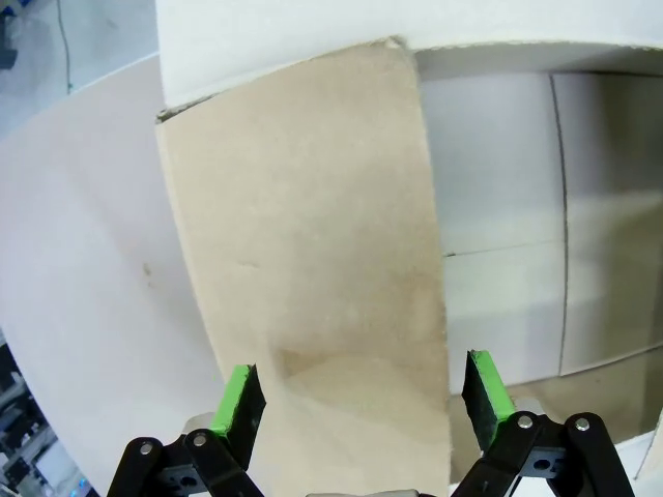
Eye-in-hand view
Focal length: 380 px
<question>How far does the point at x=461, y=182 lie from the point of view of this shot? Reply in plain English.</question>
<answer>From the viewpoint of this photo, the point at x=461, y=182 is 239 millimeters away.</answer>
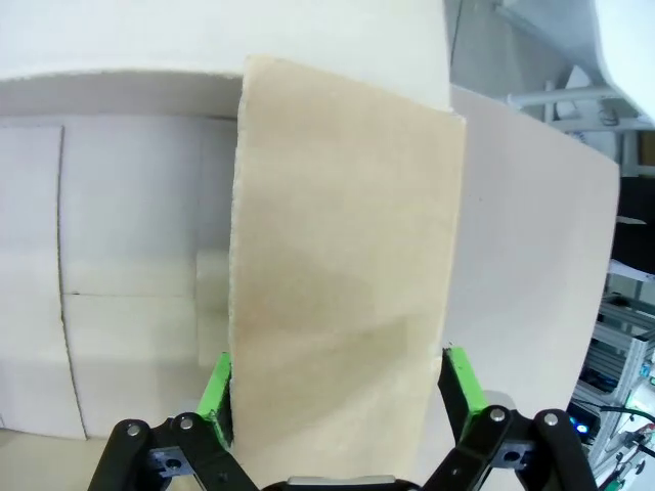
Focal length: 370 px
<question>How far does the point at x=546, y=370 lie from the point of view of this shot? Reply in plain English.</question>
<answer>From the viewpoint of this photo, the point at x=546, y=370 is 417 millimeters away.</answer>
